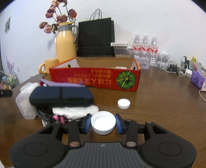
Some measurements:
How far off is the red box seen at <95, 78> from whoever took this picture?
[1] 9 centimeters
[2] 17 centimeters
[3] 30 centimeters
3

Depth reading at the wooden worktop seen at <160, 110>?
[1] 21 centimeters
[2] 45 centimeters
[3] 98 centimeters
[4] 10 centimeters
1

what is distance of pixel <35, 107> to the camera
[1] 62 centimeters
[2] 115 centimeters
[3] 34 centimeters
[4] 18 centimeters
4

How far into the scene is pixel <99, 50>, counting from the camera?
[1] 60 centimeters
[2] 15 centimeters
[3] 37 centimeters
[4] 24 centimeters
1

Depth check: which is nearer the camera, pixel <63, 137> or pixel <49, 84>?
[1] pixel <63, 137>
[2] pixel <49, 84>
1

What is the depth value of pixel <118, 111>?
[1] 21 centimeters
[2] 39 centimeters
1

